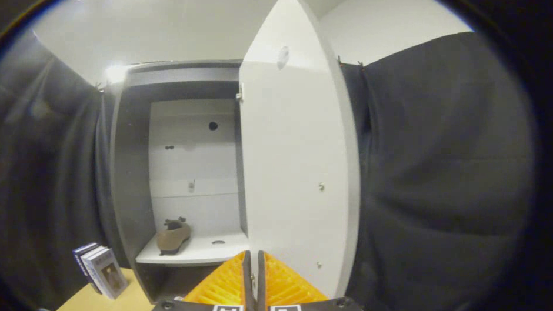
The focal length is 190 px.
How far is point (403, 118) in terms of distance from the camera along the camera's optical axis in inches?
30.03

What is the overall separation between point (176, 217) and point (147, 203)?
134 millimetres

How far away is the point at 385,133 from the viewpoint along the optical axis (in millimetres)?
868

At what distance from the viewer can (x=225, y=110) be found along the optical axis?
0.788 meters

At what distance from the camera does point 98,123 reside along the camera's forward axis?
0.774 m

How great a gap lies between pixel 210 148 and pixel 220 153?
4.8 centimetres

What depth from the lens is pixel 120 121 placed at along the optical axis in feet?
1.270

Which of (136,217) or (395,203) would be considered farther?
(395,203)

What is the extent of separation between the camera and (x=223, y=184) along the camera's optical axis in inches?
28.80

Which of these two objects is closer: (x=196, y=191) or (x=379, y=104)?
(x=196, y=191)

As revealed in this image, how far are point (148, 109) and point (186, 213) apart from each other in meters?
0.511

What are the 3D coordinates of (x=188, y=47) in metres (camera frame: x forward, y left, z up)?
(1.138, 0.626, 0.969)

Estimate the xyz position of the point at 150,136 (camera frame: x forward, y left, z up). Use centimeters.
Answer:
(65.7, 50.0, 10.4)

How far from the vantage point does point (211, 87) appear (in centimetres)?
56.7

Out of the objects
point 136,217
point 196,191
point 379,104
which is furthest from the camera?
point 379,104

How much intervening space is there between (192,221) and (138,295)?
0.486m

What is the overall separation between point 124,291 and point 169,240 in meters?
0.531

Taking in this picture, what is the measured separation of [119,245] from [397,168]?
1517 mm

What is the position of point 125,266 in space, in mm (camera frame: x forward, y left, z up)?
(645, 834, -687)

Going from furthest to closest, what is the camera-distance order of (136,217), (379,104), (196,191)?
(379,104)
(196,191)
(136,217)

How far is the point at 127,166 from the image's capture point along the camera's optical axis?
1.427 ft

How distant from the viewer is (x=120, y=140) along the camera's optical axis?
0.393 metres

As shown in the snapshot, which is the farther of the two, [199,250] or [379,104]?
[379,104]
